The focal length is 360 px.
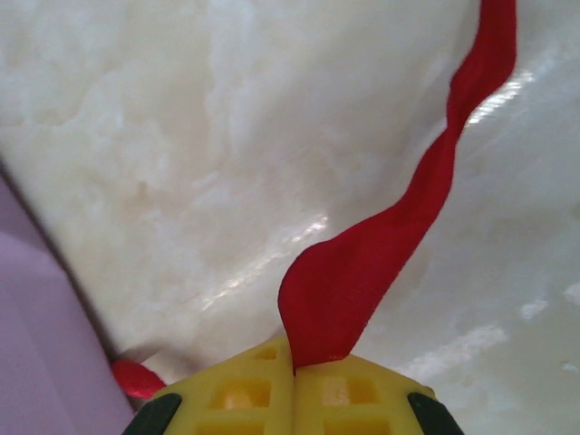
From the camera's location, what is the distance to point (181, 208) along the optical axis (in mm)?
155

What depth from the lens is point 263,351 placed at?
0.082 meters

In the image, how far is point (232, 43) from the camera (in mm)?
131

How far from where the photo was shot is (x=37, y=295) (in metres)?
0.169

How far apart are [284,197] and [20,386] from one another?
0.472 feet

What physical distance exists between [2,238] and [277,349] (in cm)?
15.6

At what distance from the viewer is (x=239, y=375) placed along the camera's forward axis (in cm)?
7.1

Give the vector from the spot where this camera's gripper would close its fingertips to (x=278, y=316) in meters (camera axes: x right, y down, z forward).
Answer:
(-0.006, 0.006, 0.062)

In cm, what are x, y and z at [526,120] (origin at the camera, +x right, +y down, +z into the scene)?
(7.5, -3.2, 11.2)

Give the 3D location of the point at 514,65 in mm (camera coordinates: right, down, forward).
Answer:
(69, -48, 109)

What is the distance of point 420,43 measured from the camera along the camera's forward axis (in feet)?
0.378

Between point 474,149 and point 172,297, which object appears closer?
point 474,149

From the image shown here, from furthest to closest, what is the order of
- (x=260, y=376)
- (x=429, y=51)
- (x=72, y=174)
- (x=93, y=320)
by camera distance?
(x=93, y=320) > (x=72, y=174) > (x=429, y=51) > (x=260, y=376)

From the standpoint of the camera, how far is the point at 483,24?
0.109 meters

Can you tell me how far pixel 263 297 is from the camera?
0.155 meters

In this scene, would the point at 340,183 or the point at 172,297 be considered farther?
the point at 172,297

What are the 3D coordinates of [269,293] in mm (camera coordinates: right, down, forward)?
(-9, 31, 153)

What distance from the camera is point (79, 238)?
17.6 centimetres

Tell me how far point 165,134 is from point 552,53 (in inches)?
5.45

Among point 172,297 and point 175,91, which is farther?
point 172,297

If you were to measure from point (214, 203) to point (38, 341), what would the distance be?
0.350 feet

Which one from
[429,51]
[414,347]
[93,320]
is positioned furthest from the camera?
[93,320]

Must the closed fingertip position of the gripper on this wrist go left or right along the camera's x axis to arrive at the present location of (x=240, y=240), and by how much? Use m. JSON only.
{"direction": "left", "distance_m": 0.022}

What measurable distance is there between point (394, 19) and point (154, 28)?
0.091 meters

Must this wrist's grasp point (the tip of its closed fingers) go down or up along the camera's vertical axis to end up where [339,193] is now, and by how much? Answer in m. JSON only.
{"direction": "up", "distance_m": 0.046}

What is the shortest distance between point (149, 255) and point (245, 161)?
6.6 centimetres

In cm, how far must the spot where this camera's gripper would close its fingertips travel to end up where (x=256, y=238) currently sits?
6.4
